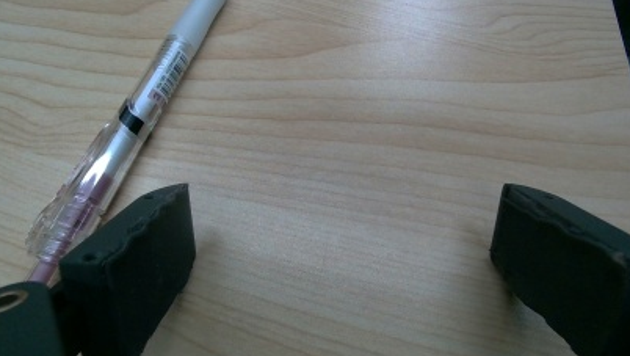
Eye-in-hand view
camera to the pen at pixel (132, 115) distance pls
Options: 110 millimeters | 50 millimeters
-> 110 millimeters
From this vantage point, how far off is point (71, 143)?
Options: 117 millimeters | 71 millimeters | 316 millimeters | 192 millimeters
-> 117 millimeters
What is the true 3D distance from the pen at pixel (132, 115) to point (481, 345)?
Options: 123 millimeters | 64 millimeters
-> 123 millimeters
What's the range from the camera to point (320, 250)?
Options: 100 millimeters | 191 millimeters
-> 100 millimeters
For this image, determine the depth of point (480, 105).
Options: 220 millimeters | 124 millimeters
-> 124 millimeters
Is point (130, 228) at a shallower depth than point (215, 19)?
Options: Yes | No
-> Yes
I want to know how far point (320, 250) is from point (130, 228).
Options: 53 millimeters | 8 millimeters | 15 millimeters | 28 millimeters
-> 53 millimeters
Give me the depth of point (364, 243).
Options: 101 millimeters | 65 millimeters | 158 millimeters | 247 millimeters
-> 101 millimeters
